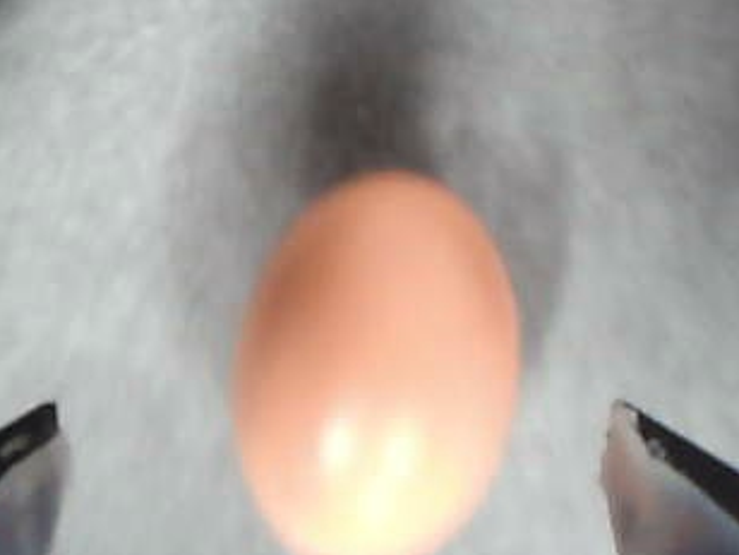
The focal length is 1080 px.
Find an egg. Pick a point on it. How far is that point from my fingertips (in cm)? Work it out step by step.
Where the fingertips would meet: at (337, 431), depth ≈ 13.4 cm
Egg: at (382, 371), depth ≈ 15.0 cm
Ahead = object depth - fingertip depth = 15.0 - 13.4 = 1.6 cm
Right of the fingertips ≈ 0.6 cm
Down from the fingertips ≈ -0.5 cm
Distance = √(ahead² + right² + down²) = √(1.6² + 0.6² + (-0.5)²) = 1.8 cm
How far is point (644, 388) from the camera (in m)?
0.186
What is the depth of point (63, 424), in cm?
19.6
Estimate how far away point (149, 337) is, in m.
0.193
